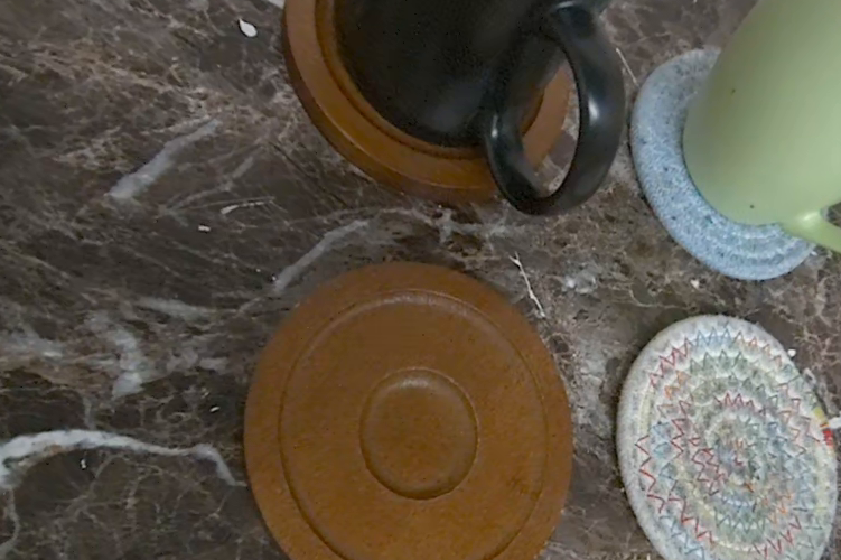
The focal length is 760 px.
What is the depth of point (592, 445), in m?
0.282
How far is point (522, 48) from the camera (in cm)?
22.7
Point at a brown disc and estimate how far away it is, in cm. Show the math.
Location: (405, 400)
Edges: (245, 439), (570, 439)
Apparent span = 570 - 245 = 325 px
Physical span ≈ 10.7 cm
Depth = focal length · physical span / apparent span = 760 · 10.7 / 325 = 25.0 cm
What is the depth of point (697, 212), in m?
0.321
